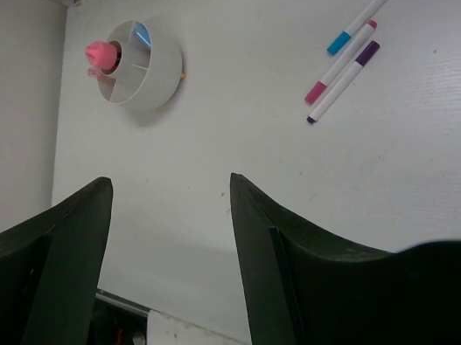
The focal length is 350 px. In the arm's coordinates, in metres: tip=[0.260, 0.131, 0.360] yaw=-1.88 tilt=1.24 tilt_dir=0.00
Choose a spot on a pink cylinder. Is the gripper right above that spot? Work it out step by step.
Pink cylinder: at (103, 55)
Going straight down, the gripper lands at: (378, 204)
Gap right in the picture: about -0.322 m
Gap up in the picture: about 0.243 m
Picture right, in the arm's axes = (cos(yaw), sin(yaw)) = (cos(-1.88), sin(-1.88)) = (-0.304, -0.953)
Picture up, in the arm's axes = (-sin(yaw), cos(yaw)) = (0.953, -0.304)
Move = gap right * picture right + gap up * picture up = -0.322 * (-0.304, -0.953) + 0.243 * (0.953, -0.304) = (0.329, 0.233) m
Goal = tip + move = (0.260, 0.131) + (0.329, 0.233) = (0.589, 0.364) m
Distance to move = sqrt(0.329^2 + 0.233^2) = 0.403 m
Lined up (within 0.02 m)? 0.403 >= 0.02, so no
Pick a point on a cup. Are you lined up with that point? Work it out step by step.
Cup: at (159, 79)
Going straight down, the gripper lands at: (378, 204)
Gap right in the picture: about -0.278 m
Gap up in the picture: about 0.214 m
Picture right, in the arm's axes = (cos(yaw), sin(yaw)) = (cos(-1.88), sin(-1.88)) = (-0.304, -0.953)
Picture up, in the arm's axes = (-sin(yaw), cos(yaw)) = (0.953, -0.304)
Move = gap right * picture right + gap up * picture up = -0.278 * (-0.304, -0.953) + 0.214 * (0.953, -0.304) = (0.288, 0.200) m
Goal = tip + move = (0.260, 0.131) + (0.288, 0.200) = (0.548, 0.331) m
Distance to move = sqrt(0.288^2 + 0.200^2) = 0.351 m
Lined up (within 0.02 m)? 0.351 >= 0.02, so no
